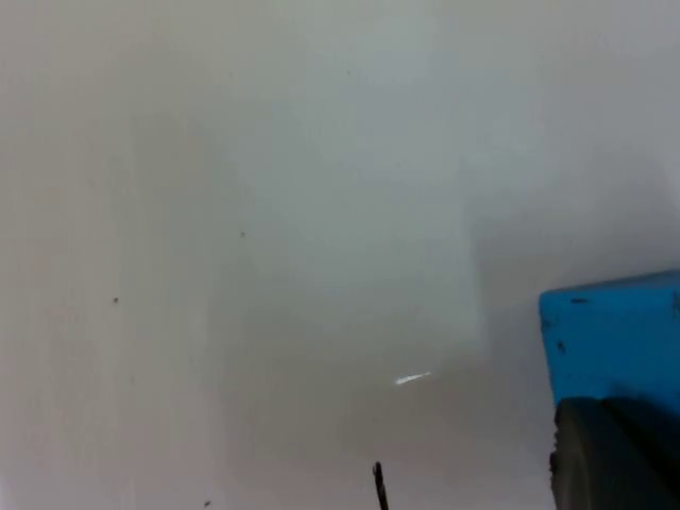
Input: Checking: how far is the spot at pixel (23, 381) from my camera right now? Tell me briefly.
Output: About 13.0 centimetres from the camera.
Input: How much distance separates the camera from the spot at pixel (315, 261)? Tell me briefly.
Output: Its depth is about 14.3 centimetres.
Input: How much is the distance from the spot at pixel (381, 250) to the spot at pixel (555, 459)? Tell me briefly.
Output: Around 5.6 centimetres.
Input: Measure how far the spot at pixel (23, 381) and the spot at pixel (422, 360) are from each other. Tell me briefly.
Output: roughly 8.2 centimetres
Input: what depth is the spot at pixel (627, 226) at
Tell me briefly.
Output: Around 15.9 centimetres.
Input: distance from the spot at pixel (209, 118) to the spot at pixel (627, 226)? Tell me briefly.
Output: Just about 10.2 centimetres.
